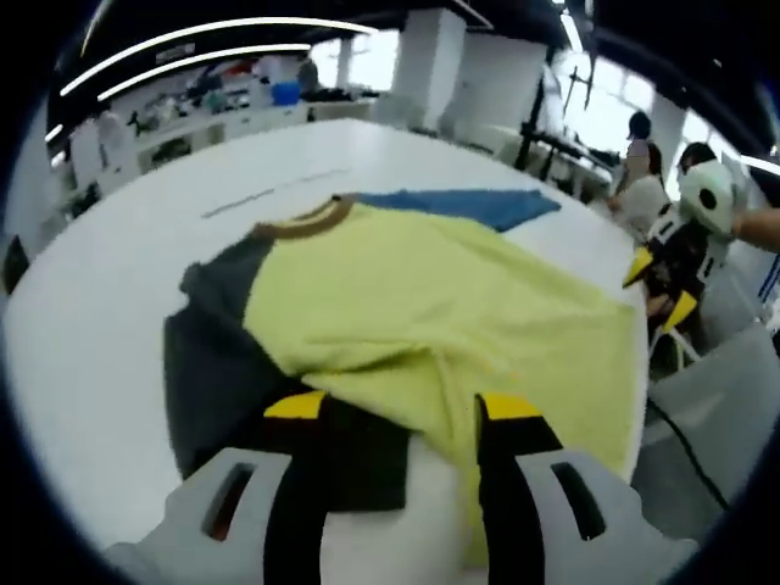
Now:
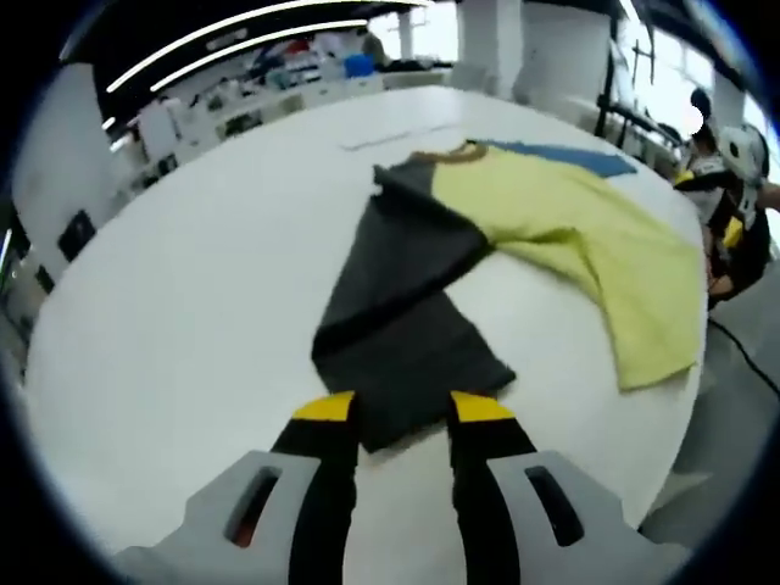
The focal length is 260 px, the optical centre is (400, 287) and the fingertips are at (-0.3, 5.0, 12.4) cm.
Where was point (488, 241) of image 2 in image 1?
[288, 377]
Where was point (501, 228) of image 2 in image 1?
[304, 359]
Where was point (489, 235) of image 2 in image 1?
[287, 370]
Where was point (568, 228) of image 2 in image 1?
[414, 350]
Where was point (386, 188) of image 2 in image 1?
[192, 299]
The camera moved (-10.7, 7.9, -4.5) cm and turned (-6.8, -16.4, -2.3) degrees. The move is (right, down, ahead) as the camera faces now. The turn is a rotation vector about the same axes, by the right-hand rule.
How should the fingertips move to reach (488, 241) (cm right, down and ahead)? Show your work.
Match in image 1: (288, 377)
Lens distortion: too large to triangulate
Depth by eye: about 21.2 cm
Right of the camera: about 7.5 cm
Down from the camera: about -3.9 cm
Offset = (right, down, depth) - fingertips = (7.5, -3.9, 21.2) - (-0.3, 5.0, 12.4) = (7.8, -8.9, 8.8) cm
Between the fingers? no
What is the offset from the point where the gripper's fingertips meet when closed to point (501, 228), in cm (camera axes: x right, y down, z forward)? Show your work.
Match in image 1: (304, 359)
Lens distortion: too large to triangulate
Depth by eye: about 21.4 cm
Right of the camera: about 9.0 cm
Down from the camera: about -5.2 cm
Offset = (right, down, depth) - fingertips = (9.0, -5.2, 21.4) - (-0.3, 5.0, 12.4) = (9.3, -10.2, 9.0) cm
Between the fingers? no
